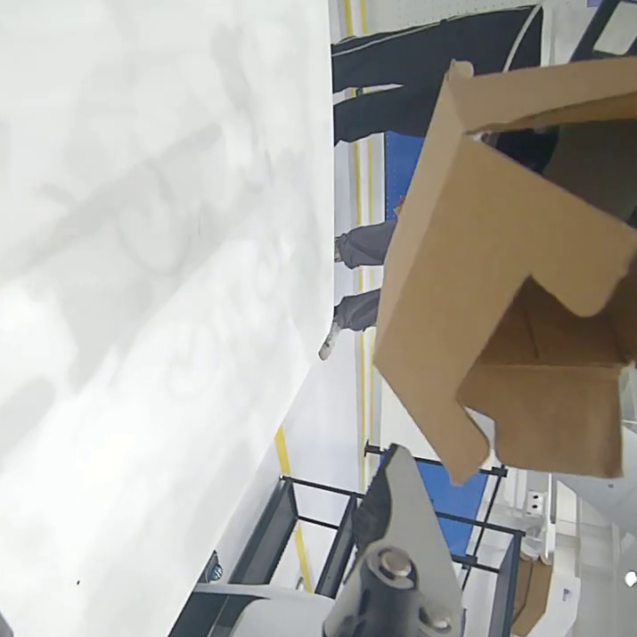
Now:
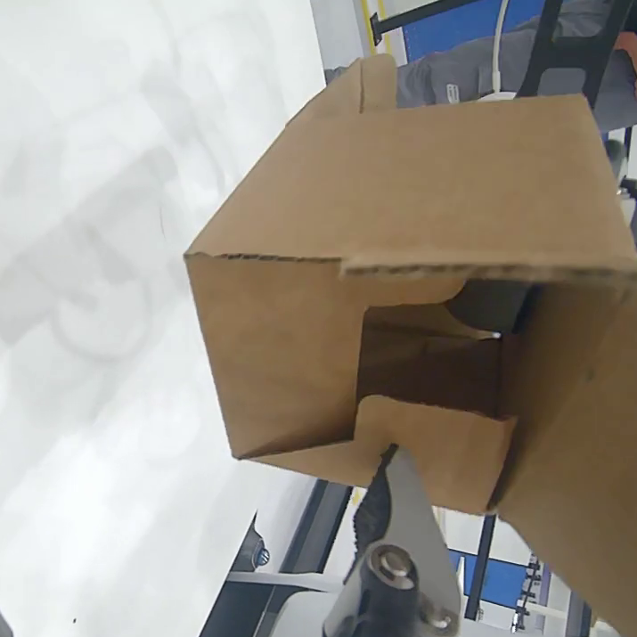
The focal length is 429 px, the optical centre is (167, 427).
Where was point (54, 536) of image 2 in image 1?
[76, 493]
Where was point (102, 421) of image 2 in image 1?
[129, 392]
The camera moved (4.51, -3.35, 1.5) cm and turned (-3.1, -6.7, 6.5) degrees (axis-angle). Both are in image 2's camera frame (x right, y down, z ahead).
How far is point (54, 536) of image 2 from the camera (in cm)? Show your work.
Same point in image 1: (76, 493)
Lens distortion: small
With the camera's turn undone = (76, 493) rotated by (3.1, 6.7, -6.5) degrees = (134, 475)
Parallax in x = 134 − 54 = 80 px
Pixels from centre = 134 − 167 = -33 px
Depth = (focal length × move right − pixels from centre × move ahead) ÷ parallax = (429 × 4.51 − (-33) × 1.5) ÷ 80 = (1934.79 − (-49.5)) ÷ 80 = 1984.29 ÷ 80 = 24.8 cm
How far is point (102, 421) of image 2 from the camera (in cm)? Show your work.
Same point in image 1: (129, 392)
Lens distortion: small
With the camera's turn undone = (129, 392) rotated by (3.1, 6.7, -6.5) degrees = (174, 370)
Parallax in x = 174 − 102 = 72 px
Pixels from centre = 174 − 167 = 7 px
Depth = (focal length × move right − pixels from centre × move ahead) ÷ parallax = (429 × 4.51 − 7 × 1.5) ÷ 72 = (1934.79 − 10.5) ÷ 72 = 1924.29 ÷ 72 = 26.7 cm
